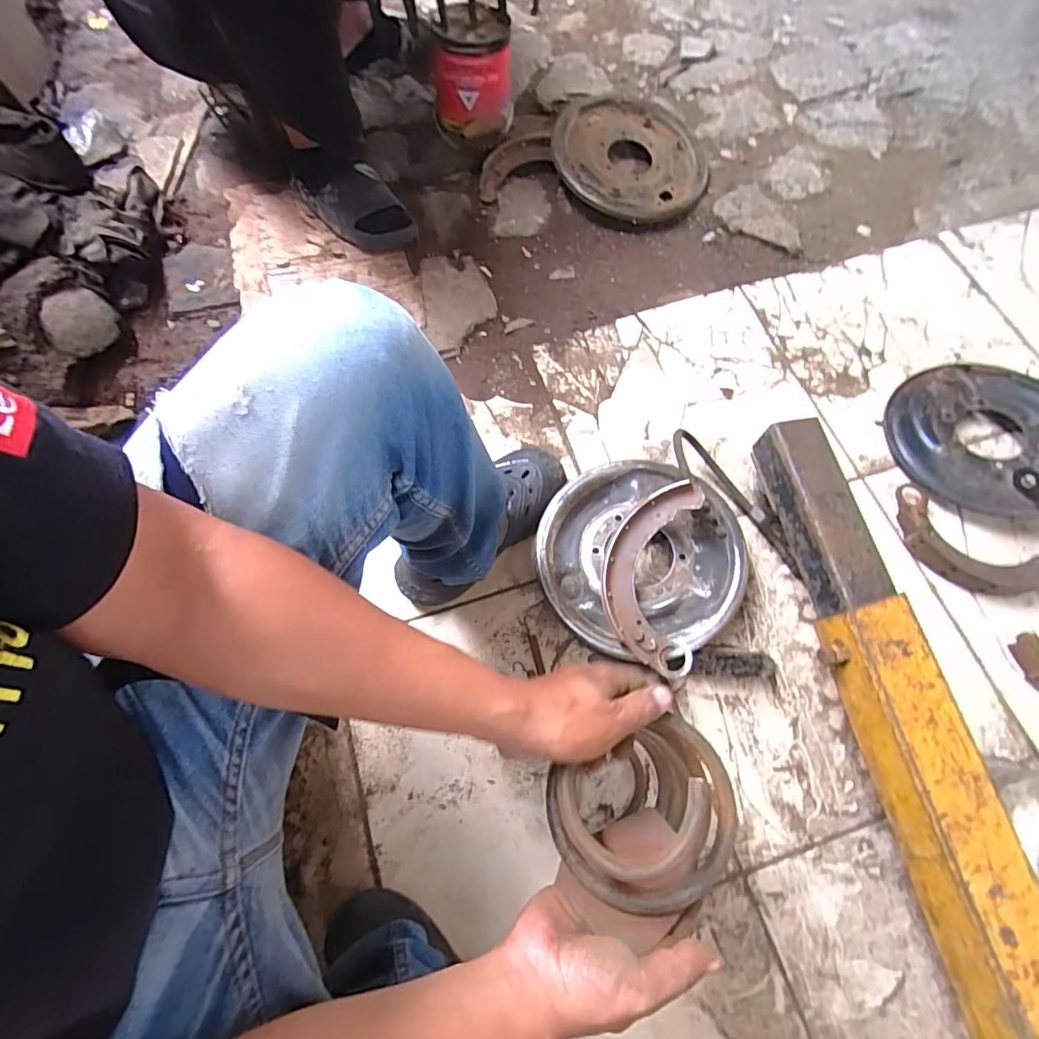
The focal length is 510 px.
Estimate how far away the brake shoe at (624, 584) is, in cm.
64.2
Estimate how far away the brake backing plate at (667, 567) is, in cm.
70.6
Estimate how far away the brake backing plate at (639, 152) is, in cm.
99.4
